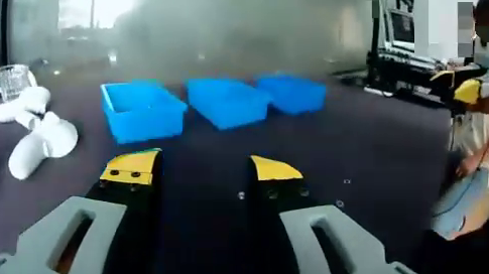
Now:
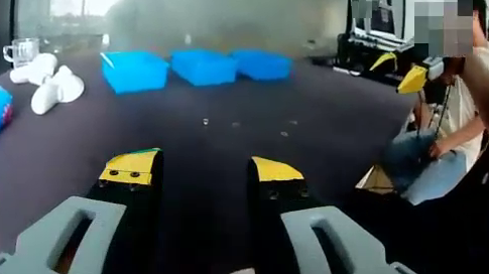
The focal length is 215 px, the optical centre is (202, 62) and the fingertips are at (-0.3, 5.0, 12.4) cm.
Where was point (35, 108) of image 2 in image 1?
[14, 172]
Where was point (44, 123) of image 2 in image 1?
[29, 187]
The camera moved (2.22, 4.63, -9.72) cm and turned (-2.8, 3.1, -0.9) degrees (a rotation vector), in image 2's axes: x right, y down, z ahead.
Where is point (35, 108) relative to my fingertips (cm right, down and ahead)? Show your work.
Same point in image 1: (14, 172)
Lens distortion: too large to triangulate
Estimated depth: about 23.7 cm
Right of the camera: about -24.3 cm
Down from the camera: about 6.7 cm
Offset = (right, down, depth) - fingertips = (-24.3, 6.7, 23.7) - (-0.3, 5.0, 12.4) = (-24.0, 1.7, 11.3) cm
Is that point where the fingertips would close? no
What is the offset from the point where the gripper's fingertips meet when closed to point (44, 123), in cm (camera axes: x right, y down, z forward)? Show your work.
Same point in image 1: (29, 187)
Lens distortion: too large to triangulate
Estimated depth: about 23.2 cm
Right of the camera: about -22.2 cm
Down from the camera: about 8.6 cm
Offset = (right, down, depth) - fingertips = (-22.2, 8.6, 23.2) - (-0.3, 5.0, 12.4) = (-21.9, 3.6, 10.8) cm
Is that point where the fingertips would close? no
